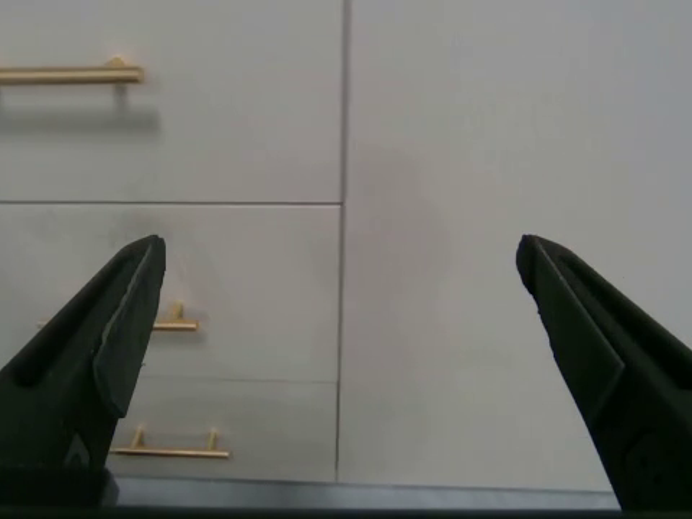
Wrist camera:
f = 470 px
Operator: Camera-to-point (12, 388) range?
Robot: 6.9 cm
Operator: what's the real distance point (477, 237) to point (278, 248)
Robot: 18.3 cm
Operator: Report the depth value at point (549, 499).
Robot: 75.3 cm
